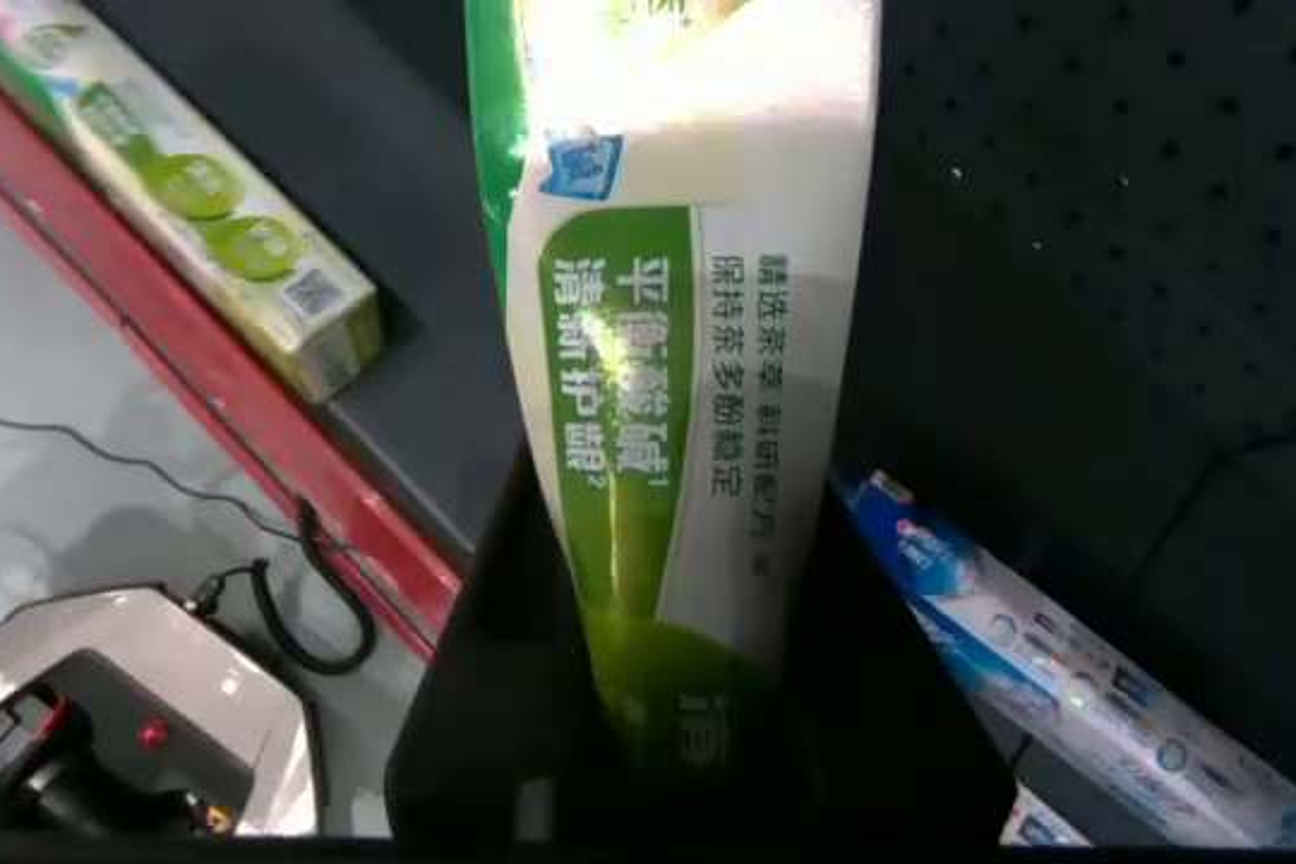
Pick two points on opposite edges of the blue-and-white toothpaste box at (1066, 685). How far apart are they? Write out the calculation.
Actual size: about 4.2 cm
Edges: (1031, 732), (1101, 640)
Size in pixels = sqrt((1101 - 1031)^2 + (732 - 640)^2) = 116 px
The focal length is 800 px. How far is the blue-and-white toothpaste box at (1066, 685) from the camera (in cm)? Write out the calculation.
Distance = focal length * actual size / size in pixels = 800 * 4.2 / 116 = 29.0 cm
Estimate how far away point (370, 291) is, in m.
0.278
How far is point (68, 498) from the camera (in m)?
1.176
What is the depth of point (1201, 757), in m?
0.286
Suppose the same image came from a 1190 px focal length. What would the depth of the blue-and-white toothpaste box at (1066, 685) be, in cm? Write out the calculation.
Distance = focal length * actual size / size in pixels = 1190 * 4.2 / 116 = 43.1 cm
